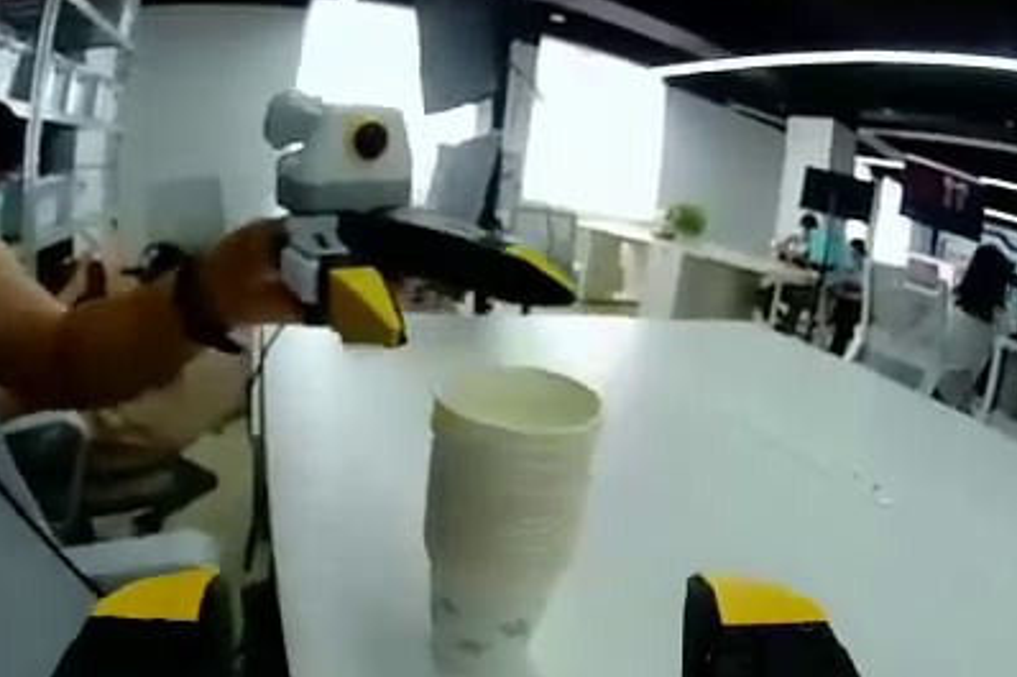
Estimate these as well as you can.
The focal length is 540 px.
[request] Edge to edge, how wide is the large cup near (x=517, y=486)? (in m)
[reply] 0.065 meters.
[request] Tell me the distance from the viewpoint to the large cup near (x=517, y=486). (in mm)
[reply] 196 millimeters.
